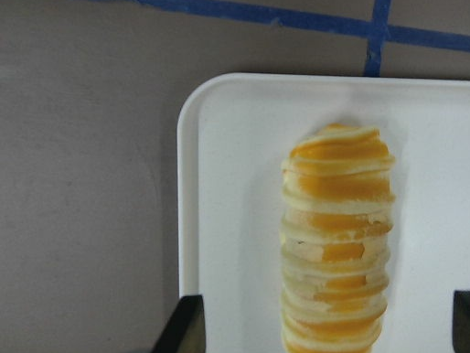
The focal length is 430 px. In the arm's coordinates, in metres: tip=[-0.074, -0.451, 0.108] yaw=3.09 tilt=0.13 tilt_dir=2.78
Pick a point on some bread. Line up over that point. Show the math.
Bread: pixel (337, 242)
Where the gripper would land: (300, 238)
Error right in the picture ≈ 0.019 m
Error up in the picture ≈ -0.002 m
Picture right, in the arm's axes = (cos(yaw), sin(yaw)) = (cos(3.09), sin(3.09)) = (-0.999, 0.052)
Picture up, in the arm's axes = (-sin(yaw), cos(yaw)) = (-0.052, -0.999)
Move = error right · picture right + error up · picture up = 0.019 · (-0.999, 0.052) + (-0.002) · (-0.052, -0.999) = (-0.019, 0.003) m
Target = tip + move = (-0.074, -0.451) + (-0.019, 0.003) = (-0.093, -0.448) m
Length of the move = √((-0.019)² + 0.003²) = 0.019 m
Lined up already (within 0.02 m)? 0.019 < 0.02, so yes
